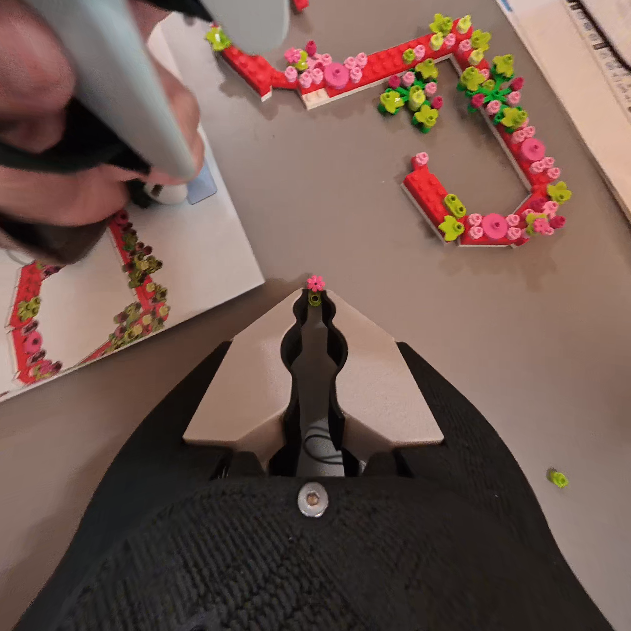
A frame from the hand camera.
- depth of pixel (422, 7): 19.3 cm
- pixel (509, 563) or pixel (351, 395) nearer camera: Pixel (509, 563)
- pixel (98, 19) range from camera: 3.9 cm
